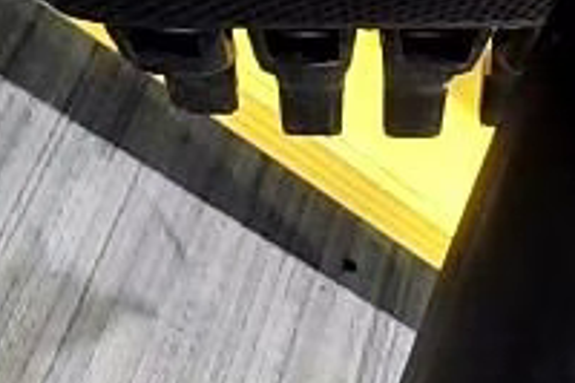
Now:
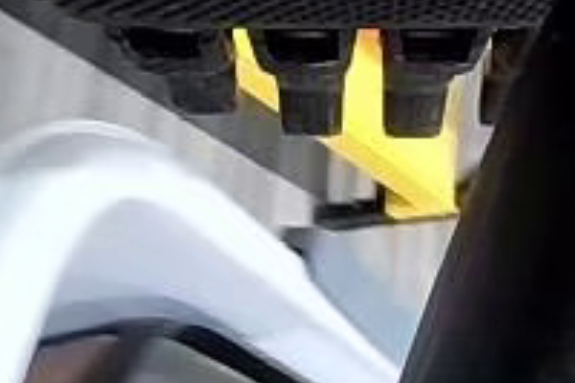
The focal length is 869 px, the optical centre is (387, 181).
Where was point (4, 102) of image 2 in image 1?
out of view
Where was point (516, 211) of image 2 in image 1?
on the gripper
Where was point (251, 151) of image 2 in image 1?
out of view
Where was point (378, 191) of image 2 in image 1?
out of view
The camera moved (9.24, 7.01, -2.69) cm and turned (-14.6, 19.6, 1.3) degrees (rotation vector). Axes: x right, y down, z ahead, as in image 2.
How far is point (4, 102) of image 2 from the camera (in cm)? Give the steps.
Match in image 1: out of view, so can't triangulate
Estimated depth ≈ 71.7 cm
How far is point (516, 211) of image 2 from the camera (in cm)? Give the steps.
Match in image 1: it moves with the camera, so can't triangulate
Estimated depth ≈ 7.3 cm
